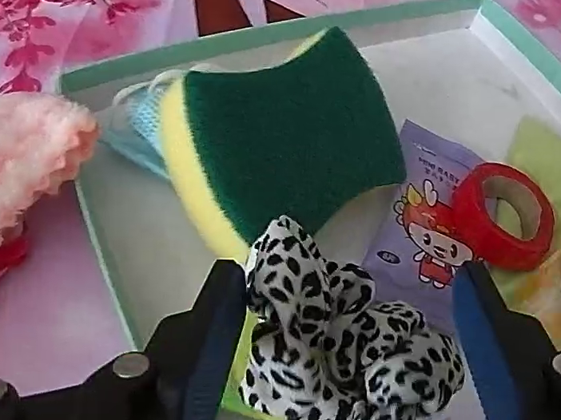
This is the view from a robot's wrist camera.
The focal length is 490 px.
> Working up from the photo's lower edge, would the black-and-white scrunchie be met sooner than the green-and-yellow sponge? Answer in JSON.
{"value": "yes"}
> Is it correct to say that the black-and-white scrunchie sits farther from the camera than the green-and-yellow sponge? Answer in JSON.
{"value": "no"}
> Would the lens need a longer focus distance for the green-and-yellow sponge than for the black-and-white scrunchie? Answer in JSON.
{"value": "yes"}
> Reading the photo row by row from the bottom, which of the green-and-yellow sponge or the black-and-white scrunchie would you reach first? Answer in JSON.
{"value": "the black-and-white scrunchie"}
